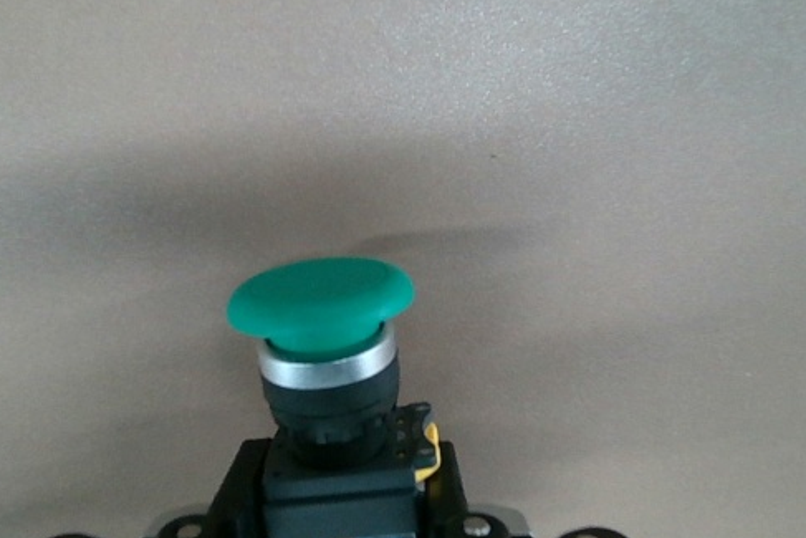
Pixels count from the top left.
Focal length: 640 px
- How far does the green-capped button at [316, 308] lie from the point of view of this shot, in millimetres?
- Roughly 133 millimetres.
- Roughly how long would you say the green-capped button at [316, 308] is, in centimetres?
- Somewhere around 3.9 centimetres.
